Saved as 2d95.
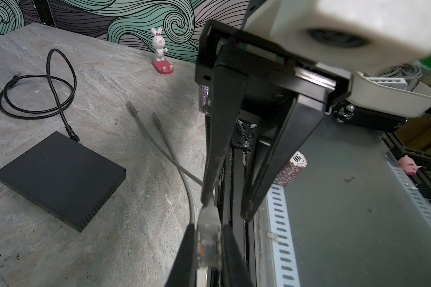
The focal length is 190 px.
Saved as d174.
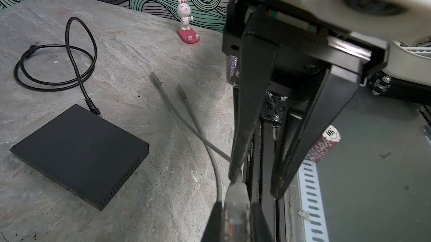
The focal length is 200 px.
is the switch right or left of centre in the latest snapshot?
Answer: left
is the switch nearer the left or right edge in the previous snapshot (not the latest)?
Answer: left
